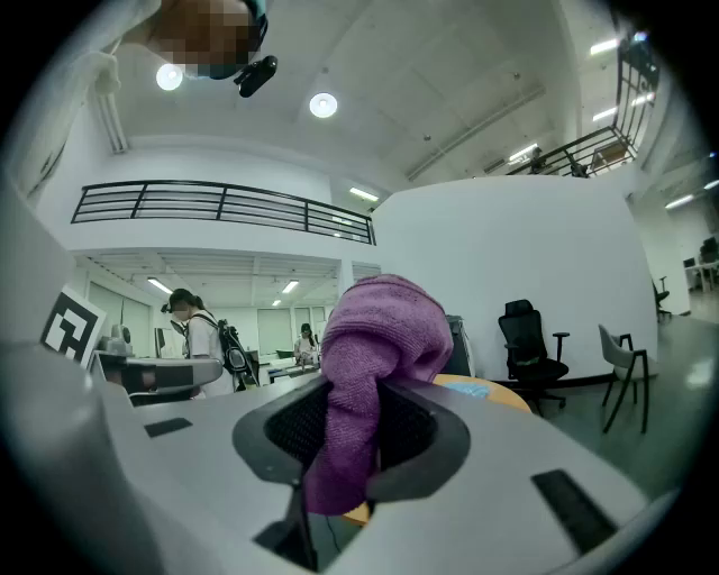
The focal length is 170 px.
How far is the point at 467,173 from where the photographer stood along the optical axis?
15.950 ft

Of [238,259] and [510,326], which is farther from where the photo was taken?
[238,259]

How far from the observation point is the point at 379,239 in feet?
11.595

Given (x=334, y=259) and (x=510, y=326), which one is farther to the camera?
(x=334, y=259)

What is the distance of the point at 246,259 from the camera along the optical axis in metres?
2.593

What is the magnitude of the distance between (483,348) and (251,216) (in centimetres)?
406.9

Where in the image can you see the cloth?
(375,337)

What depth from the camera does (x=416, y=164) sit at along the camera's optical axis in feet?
15.764

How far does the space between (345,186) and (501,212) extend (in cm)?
445.0

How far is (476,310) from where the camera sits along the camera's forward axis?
6.475 feet

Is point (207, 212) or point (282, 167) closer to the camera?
point (207, 212)

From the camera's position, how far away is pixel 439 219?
2400mm

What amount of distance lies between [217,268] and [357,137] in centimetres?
483.6

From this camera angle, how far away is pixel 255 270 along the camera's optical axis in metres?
2.989

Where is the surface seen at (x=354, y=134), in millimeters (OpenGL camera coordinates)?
(-28, 4232, -3659)

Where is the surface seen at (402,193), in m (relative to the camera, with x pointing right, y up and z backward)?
(0.919, 1.864, -2.979)

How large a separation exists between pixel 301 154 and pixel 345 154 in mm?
1328

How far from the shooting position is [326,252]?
9.606 ft
